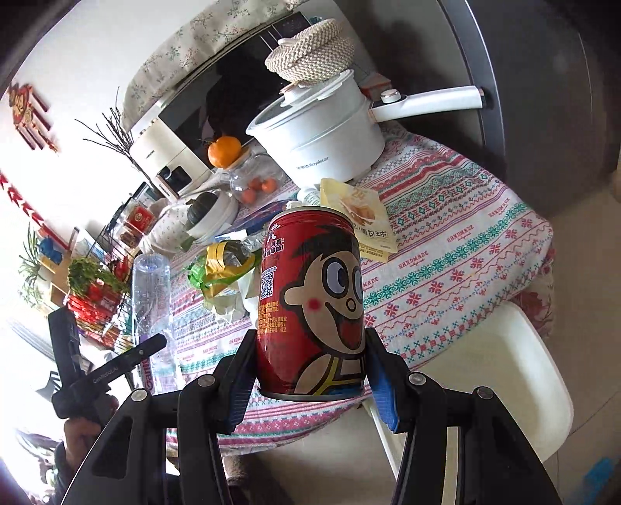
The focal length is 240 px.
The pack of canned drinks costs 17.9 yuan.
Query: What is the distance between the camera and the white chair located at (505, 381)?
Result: 22.0 centimetres
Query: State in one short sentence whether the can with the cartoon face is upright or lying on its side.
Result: The can is upright.
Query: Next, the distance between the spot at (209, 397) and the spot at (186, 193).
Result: 80.8 centimetres
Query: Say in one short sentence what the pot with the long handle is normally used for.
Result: It is normally used for cooking food.
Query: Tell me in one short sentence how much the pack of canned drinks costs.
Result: The pack of canned drinks costs 17.9 yuan.
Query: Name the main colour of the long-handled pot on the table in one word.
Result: White
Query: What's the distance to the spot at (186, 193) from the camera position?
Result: 69.9 centimetres
